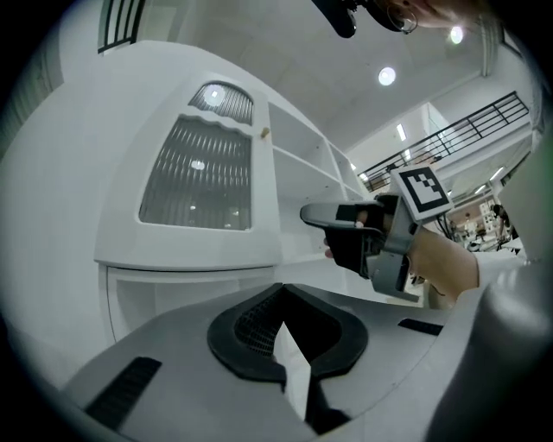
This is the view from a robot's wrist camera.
how far the door at column 200, row 182 from the spot at pixel column 244, row 196
A: 8.3 centimeters
B: 17.0 centimeters

A: 8.3 centimeters

Camera-to-door at column 200, row 182 range?
A: 14.1 centimeters
B: 20.0 centimeters

B: 20.0 centimeters

For my depth test, please say which of the spot at pixel column 225, row 208 and the spot at pixel column 330, row 310 is the farther object.
A: the spot at pixel column 330, row 310
B: the spot at pixel column 225, row 208

B: the spot at pixel column 225, row 208

the depth at the spot at pixel column 244, row 196?
A: 24.0 centimeters
B: 14.2 centimeters

A: 24.0 centimeters

